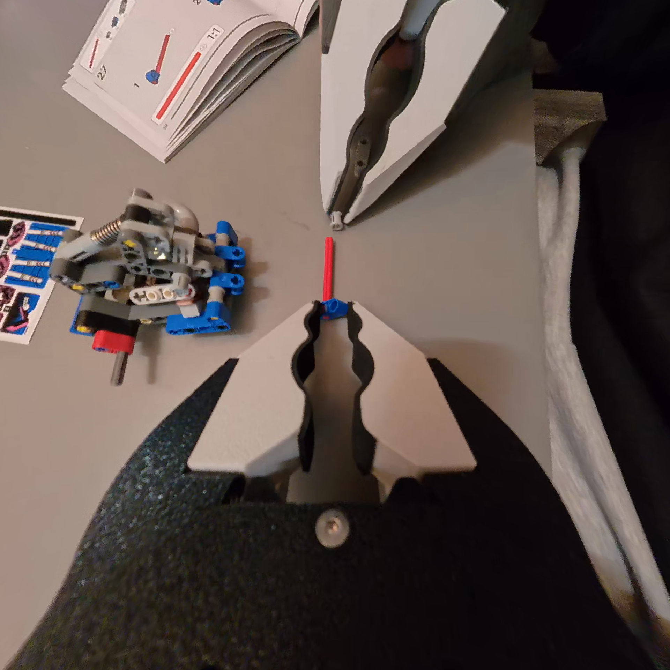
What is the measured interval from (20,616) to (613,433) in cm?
31.7

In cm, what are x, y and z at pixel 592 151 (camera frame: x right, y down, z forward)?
(20.0, -14.2, 21.8)

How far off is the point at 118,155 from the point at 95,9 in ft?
0.472

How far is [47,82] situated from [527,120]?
1.084 ft

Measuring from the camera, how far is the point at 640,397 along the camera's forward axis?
0.162 metres

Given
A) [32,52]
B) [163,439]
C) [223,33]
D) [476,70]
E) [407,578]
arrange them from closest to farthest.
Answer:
1. [407,578]
2. [163,439]
3. [476,70]
4. [223,33]
5. [32,52]

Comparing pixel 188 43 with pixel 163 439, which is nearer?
pixel 163 439

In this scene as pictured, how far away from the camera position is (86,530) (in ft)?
0.420

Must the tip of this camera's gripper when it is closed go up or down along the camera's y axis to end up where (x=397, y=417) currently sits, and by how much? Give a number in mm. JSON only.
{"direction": "down", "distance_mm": 37}

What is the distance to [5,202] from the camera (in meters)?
0.174

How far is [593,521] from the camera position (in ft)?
0.603

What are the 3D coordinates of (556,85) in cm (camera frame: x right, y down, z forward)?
(17.3, -19.5, 22.0)

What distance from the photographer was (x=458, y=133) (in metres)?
0.182

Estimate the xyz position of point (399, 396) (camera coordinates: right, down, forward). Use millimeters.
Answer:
(19, 18, 82)

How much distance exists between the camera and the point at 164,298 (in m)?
0.133

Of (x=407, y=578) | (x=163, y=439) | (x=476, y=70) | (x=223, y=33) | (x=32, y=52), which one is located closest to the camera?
(x=407, y=578)

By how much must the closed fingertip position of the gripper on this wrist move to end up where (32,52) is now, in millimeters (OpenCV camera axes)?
(-220, -192, 52)

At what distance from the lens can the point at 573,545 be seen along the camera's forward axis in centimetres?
5.2

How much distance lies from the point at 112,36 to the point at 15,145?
0.097 metres

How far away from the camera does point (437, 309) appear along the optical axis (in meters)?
0.154

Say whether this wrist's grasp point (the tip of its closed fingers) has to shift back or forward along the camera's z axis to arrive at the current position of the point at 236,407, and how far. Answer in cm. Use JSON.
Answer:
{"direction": "back", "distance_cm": 7.5}

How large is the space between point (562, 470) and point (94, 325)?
0.950ft

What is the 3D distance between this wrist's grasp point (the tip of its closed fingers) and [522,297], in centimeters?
10.3

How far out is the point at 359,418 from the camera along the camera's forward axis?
7.5 cm

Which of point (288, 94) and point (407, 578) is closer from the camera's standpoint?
point (407, 578)

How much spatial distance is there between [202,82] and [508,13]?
0.550 feet

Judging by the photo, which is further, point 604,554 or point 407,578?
point 604,554
